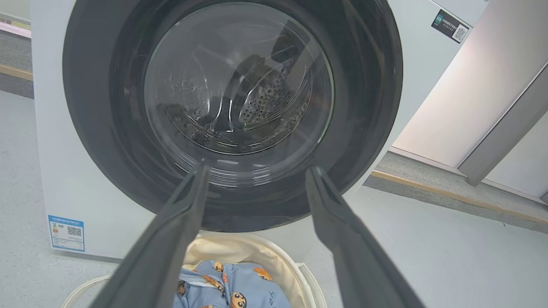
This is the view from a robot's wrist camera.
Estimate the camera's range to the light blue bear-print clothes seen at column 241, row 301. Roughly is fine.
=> ~40 centimetres
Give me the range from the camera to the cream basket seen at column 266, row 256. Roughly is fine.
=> ~57 centimetres
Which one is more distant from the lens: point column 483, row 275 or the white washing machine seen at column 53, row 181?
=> point column 483, row 275
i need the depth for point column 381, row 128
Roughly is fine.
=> ~40 centimetres
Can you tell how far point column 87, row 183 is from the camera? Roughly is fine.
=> ~43 centimetres
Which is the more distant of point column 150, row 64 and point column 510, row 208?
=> point column 510, row 208
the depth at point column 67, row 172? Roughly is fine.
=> ~41 centimetres
